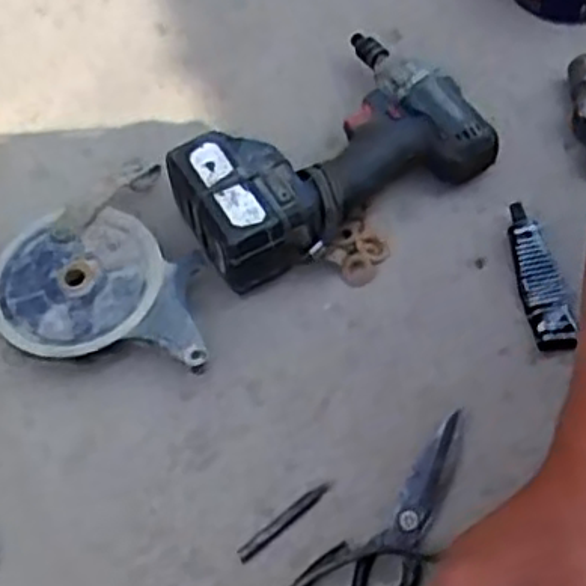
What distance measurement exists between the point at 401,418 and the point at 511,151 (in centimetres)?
24.5

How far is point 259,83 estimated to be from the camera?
2.431 feet

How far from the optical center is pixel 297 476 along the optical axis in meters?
0.602

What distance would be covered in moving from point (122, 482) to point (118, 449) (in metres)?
0.023

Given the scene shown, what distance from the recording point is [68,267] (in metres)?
0.644

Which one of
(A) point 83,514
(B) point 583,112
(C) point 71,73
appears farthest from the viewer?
(C) point 71,73

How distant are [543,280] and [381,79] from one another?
0.665 ft

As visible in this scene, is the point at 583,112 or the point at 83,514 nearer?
the point at 83,514

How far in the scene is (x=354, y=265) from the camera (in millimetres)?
661

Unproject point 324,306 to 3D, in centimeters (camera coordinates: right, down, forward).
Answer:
(2.4, 1.0, 65.6)

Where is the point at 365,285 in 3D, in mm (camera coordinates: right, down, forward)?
(54, -6, 659)

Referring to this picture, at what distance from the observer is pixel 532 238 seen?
0.653m

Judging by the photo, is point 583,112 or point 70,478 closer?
point 70,478

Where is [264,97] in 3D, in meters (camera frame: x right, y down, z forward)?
(-0.024, -0.165, 0.741)

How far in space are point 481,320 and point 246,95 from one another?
27.5 centimetres

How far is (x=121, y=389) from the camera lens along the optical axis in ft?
2.088

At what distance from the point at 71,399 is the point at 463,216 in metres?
0.319

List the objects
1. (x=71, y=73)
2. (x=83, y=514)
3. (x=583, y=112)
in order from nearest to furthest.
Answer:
(x=83, y=514)
(x=583, y=112)
(x=71, y=73)

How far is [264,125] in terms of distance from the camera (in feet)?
2.418

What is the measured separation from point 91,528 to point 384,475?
19.4 cm

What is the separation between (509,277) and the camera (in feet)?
2.142

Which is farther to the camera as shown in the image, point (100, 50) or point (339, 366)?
point (100, 50)

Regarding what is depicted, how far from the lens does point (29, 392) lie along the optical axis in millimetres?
639
